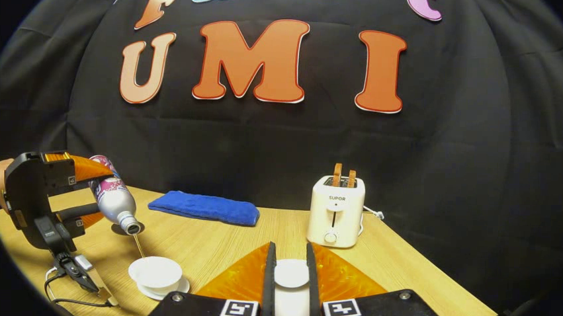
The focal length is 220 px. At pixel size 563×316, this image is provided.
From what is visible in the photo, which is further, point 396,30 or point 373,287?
point 396,30

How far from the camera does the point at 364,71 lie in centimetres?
53.4

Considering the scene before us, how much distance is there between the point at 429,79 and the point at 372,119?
0.25 meters

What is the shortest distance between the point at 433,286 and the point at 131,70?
1.17 meters

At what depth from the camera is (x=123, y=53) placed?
632 millimetres

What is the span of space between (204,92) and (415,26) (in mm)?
752

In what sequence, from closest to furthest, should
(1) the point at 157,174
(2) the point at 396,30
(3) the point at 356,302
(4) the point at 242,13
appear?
(3) the point at 356,302, (2) the point at 396,30, (4) the point at 242,13, (1) the point at 157,174

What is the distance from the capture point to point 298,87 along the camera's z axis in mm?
580

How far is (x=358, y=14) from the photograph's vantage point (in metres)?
0.50

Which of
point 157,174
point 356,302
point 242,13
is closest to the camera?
point 356,302

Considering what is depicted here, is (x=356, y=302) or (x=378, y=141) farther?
(x=378, y=141)

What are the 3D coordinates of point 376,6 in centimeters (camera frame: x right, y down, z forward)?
(31.4, -57.8, 47.9)

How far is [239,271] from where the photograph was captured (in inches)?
4.20

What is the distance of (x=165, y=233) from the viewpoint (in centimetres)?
45.0

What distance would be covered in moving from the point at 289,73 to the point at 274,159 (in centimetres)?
30.0

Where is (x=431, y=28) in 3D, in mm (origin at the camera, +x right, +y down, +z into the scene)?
(503, -496, 444)

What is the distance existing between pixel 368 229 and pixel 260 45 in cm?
69.2

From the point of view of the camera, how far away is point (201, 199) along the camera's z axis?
66.3cm

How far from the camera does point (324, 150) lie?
0.62 meters

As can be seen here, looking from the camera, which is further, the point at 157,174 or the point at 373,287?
the point at 157,174

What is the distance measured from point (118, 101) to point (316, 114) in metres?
0.81

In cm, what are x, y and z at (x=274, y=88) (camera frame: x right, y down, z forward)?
(-2.1, -23.3, 59.3)

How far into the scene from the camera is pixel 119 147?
0.71 meters
